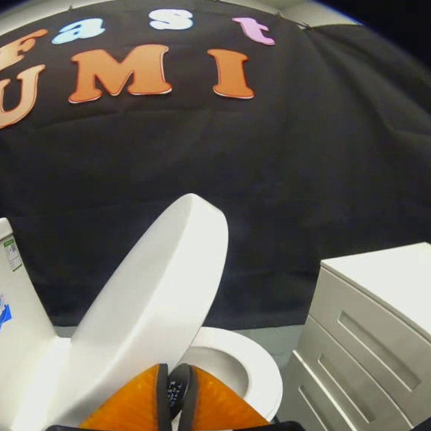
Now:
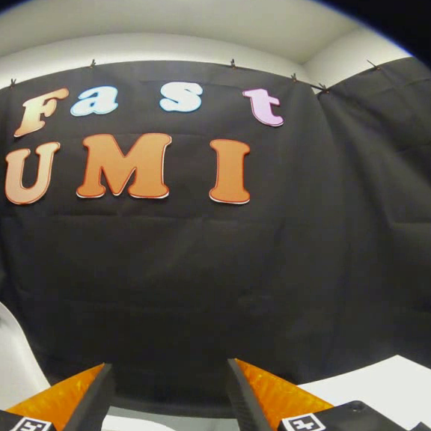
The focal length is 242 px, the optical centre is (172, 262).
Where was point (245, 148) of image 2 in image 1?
[243, 56]
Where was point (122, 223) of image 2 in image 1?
[124, 118]
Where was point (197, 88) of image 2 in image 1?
[187, 13]
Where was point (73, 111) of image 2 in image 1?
[55, 41]
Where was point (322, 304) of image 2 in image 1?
[332, 200]
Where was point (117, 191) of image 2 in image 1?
[115, 92]
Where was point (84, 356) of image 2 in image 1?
[89, 275]
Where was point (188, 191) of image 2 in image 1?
[192, 87]
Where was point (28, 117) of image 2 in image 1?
[3, 58]
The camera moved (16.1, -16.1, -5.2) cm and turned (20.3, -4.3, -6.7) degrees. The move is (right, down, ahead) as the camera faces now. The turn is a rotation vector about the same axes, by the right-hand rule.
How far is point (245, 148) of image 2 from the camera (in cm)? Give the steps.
In image 1: (243, 56)
Lens distortion: too large to triangulate
Estimated depth ≈ 101.7 cm
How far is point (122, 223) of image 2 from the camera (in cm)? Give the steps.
In image 1: (124, 118)
Lens distortion: too large to triangulate
Estimated depth ≈ 111.0 cm
